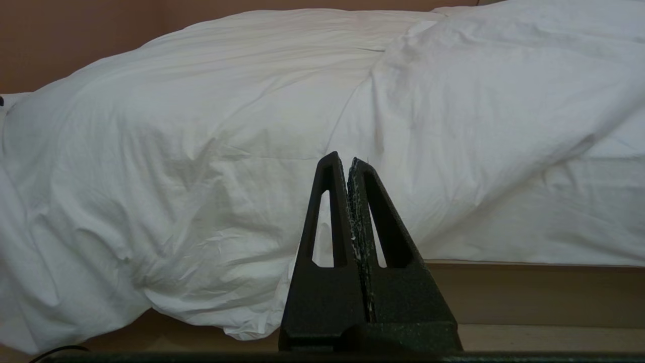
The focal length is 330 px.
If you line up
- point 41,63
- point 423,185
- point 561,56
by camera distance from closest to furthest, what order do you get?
point 423,185
point 561,56
point 41,63

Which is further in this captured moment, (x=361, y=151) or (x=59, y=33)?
(x=59, y=33)

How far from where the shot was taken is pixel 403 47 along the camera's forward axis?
77.2 cm

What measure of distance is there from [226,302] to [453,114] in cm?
47.8

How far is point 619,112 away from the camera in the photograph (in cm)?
51.5

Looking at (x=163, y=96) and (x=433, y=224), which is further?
(x=163, y=96)

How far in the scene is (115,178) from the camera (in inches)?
20.42

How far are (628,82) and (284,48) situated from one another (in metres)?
0.70

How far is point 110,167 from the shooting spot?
519mm

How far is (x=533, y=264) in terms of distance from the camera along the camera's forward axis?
0.62 m

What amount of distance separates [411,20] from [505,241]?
116.8cm

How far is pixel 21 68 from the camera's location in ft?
4.36

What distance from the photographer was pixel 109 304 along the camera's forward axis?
1.829 feet

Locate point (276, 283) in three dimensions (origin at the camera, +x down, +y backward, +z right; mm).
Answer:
(164, -527, -77)

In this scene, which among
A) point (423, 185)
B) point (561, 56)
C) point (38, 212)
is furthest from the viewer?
point (561, 56)

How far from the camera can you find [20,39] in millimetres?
1320

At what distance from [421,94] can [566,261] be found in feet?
1.44

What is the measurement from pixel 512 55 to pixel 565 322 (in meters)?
0.64

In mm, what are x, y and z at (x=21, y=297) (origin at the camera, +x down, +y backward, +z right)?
(182, -513, -482)

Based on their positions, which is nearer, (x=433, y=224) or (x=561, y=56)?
(x=433, y=224)

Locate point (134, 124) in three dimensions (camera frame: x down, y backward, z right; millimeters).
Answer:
(-94, -526, -308)

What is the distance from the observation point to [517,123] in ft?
1.56

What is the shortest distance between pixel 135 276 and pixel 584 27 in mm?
934
